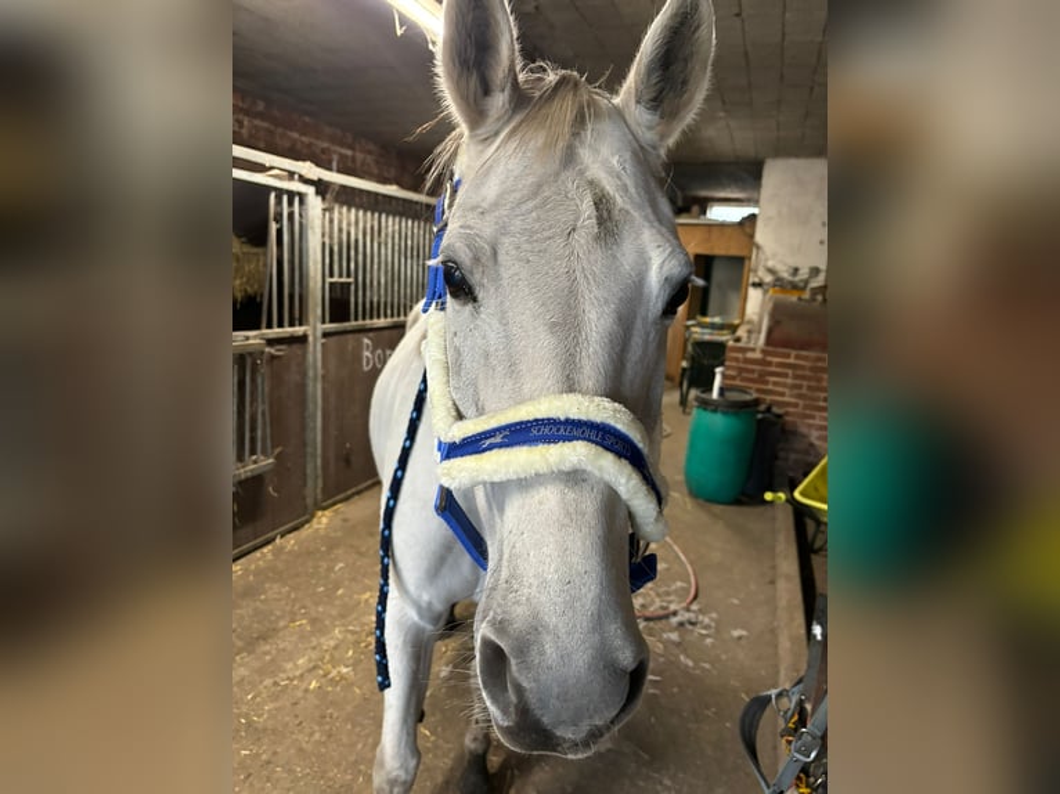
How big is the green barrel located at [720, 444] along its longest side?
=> 2.6 ft
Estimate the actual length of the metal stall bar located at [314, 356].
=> 6.5 ft
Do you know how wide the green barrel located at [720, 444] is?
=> 1.5 ft
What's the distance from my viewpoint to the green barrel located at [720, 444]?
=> 15.2 ft
